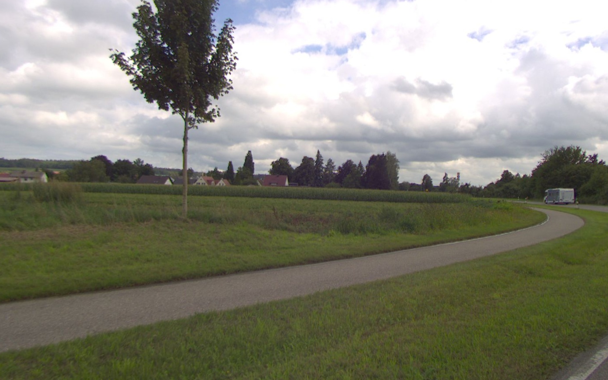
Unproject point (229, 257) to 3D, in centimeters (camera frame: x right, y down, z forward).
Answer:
(-166, 145, 964)

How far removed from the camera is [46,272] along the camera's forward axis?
24.8 feet

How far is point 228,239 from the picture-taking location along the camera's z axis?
11.1 m

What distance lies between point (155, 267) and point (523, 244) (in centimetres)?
1105

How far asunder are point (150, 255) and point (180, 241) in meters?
1.41

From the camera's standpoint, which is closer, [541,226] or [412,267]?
[412,267]

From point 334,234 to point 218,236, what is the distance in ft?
15.2

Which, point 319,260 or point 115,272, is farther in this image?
point 319,260

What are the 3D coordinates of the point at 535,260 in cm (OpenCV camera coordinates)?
(569, 168, 1051)

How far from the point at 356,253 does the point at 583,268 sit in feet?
17.3

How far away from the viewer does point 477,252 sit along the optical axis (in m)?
12.2

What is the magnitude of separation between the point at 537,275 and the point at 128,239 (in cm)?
910

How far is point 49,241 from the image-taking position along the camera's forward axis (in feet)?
30.6

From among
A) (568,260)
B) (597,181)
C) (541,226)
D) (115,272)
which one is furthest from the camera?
(597,181)

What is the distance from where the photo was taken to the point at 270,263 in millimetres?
9708

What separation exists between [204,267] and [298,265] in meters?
2.14

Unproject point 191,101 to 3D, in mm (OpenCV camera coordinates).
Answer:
(-3430, -2601, 13322)

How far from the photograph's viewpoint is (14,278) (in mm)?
7186

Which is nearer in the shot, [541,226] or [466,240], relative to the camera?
[466,240]

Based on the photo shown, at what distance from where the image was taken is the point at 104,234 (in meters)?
10.3

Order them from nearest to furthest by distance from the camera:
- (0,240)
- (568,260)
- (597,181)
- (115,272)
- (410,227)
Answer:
(115,272), (0,240), (568,260), (410,227), (597,181)

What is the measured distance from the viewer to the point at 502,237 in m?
16.7

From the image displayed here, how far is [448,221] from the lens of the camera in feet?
63.2
